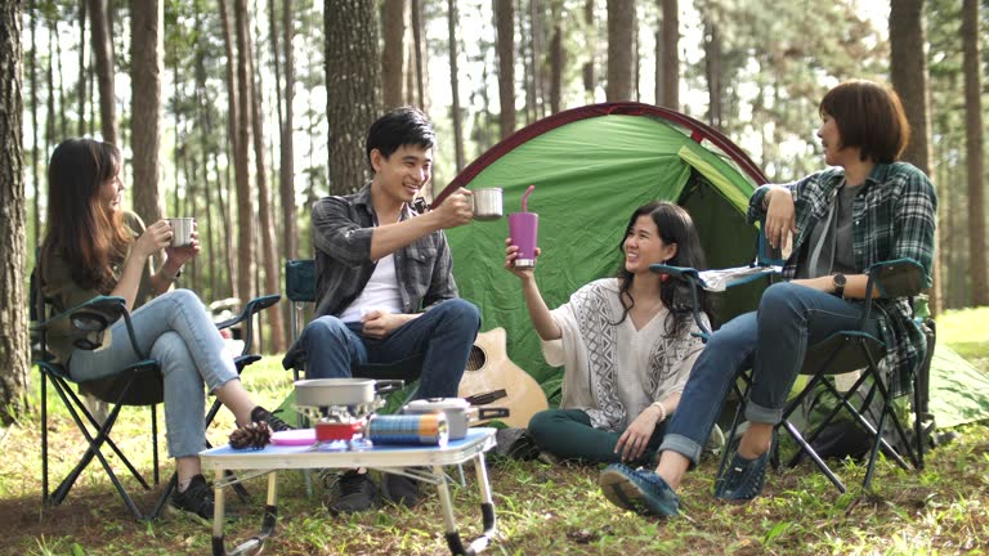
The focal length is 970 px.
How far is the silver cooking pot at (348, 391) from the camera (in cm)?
210.9
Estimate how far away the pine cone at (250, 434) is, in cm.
212.5
